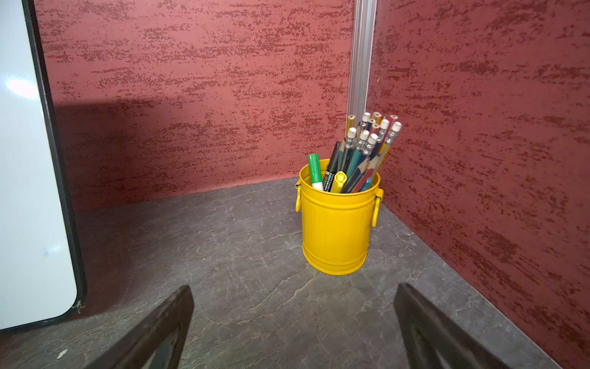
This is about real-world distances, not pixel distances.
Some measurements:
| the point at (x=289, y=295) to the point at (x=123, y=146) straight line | 42.0 cm |
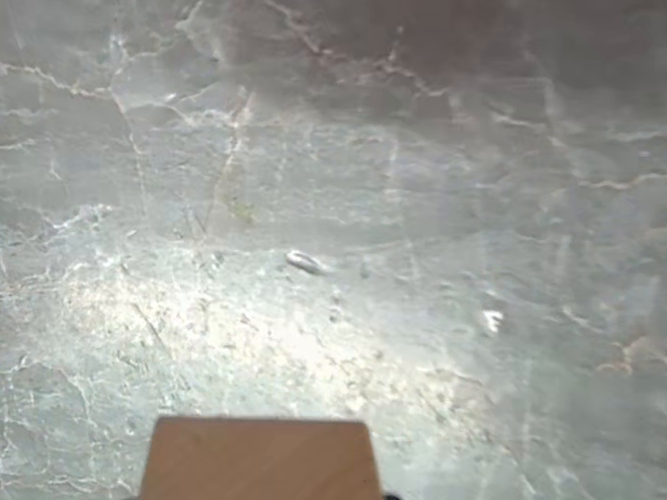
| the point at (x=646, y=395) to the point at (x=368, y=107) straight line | 9.7 cm |
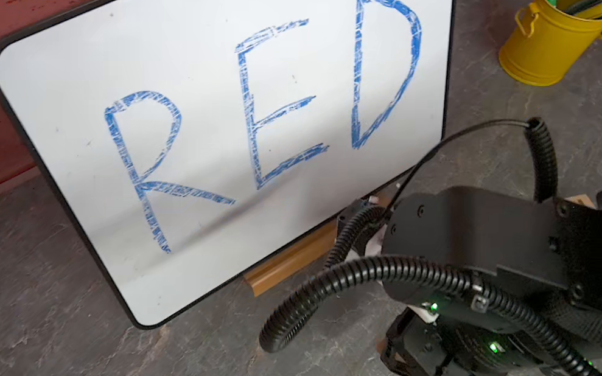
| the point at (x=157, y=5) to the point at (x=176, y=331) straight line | 33.8 cm |
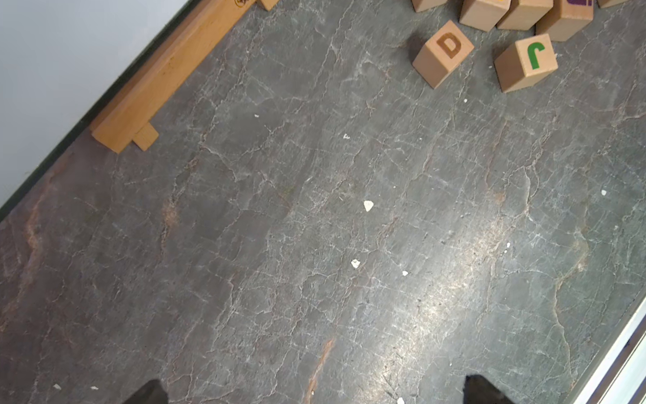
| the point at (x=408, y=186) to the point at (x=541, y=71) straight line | 13.6 cm |
